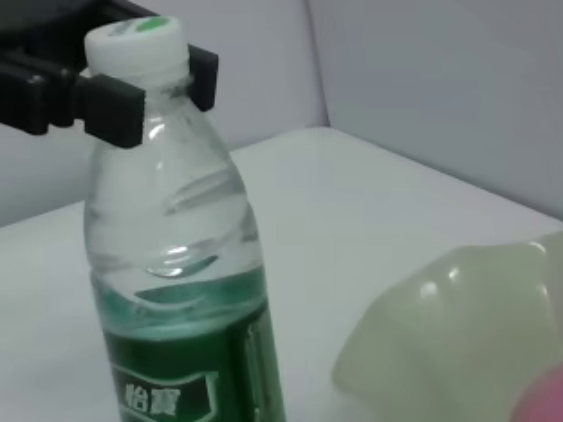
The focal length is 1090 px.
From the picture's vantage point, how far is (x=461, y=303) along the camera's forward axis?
20.01 inches

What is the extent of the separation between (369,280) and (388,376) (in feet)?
0.610

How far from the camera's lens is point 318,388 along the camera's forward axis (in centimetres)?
54.0

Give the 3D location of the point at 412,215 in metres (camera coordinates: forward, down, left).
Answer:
(0.718, 0.003, -0.084)

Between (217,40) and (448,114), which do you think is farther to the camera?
(217,40)

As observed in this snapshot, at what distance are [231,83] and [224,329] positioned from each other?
529mm

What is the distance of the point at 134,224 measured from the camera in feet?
1.206

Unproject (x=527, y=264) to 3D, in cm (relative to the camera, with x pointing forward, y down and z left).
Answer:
(52.2, 2.5, -11.5)

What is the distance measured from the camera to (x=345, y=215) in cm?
73.6

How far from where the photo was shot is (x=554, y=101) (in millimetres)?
650

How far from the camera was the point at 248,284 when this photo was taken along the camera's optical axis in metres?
0.384

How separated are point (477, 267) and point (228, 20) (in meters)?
0.417

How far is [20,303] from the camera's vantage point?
0.689 m

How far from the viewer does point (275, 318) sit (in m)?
0.616

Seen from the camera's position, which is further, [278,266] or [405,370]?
[278,266]

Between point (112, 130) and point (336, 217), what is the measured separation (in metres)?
0.403

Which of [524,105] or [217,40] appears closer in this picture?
[524,105]

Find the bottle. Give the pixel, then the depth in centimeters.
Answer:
(190, 365), 38.2 centimeters
